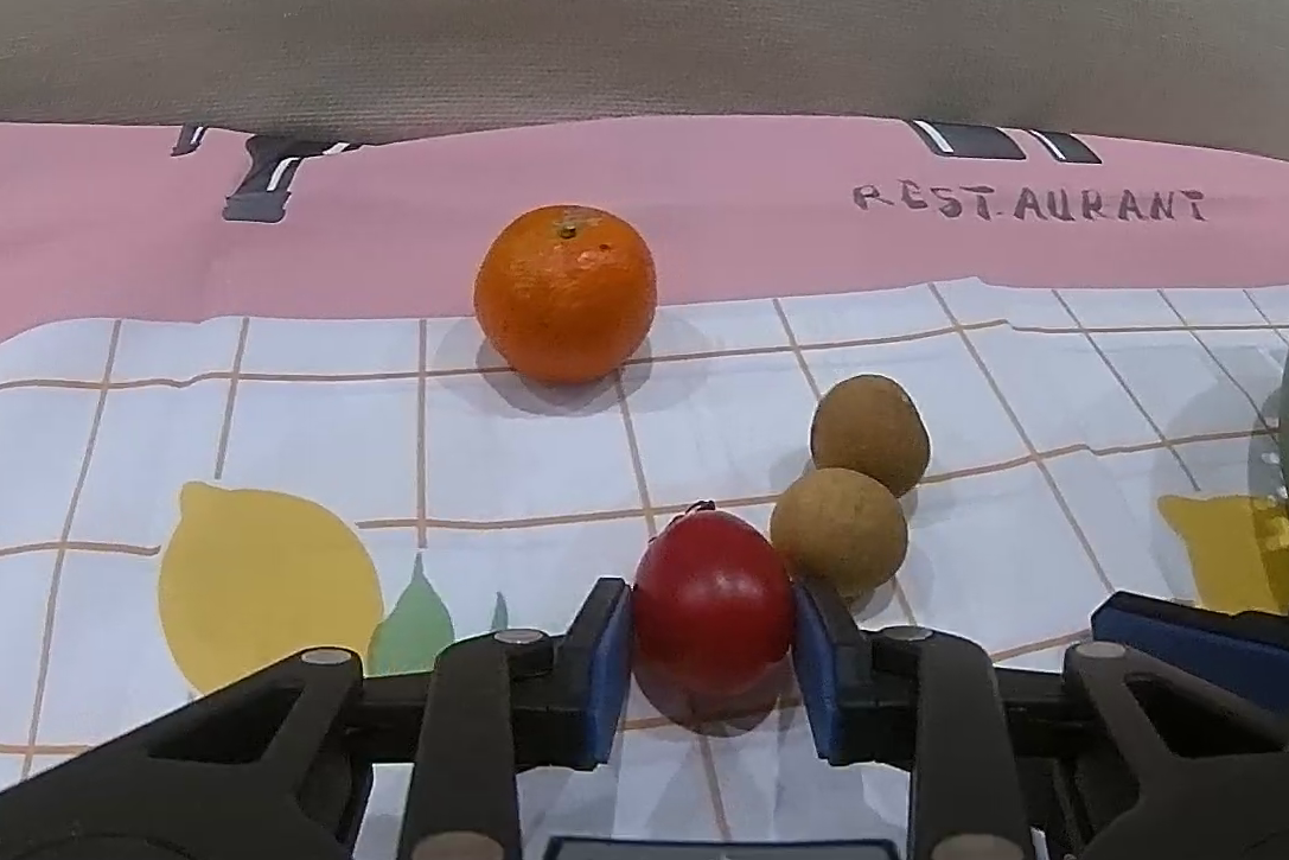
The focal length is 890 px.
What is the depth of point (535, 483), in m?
0.189
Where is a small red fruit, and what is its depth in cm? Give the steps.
Location: (713, 599)
Edge pixels: (645, 551), (781, 658)
Size in the image = sqrt((781 - 645)^2 + (658 - 551)^2) = 173 px
Actual size ≈ 2.9 cm
Distance from the camera = focal length * actual size / size in the image = 890 * 2.9 / 173 = 14.9 cm
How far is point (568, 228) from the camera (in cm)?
19.9
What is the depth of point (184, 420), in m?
0.184
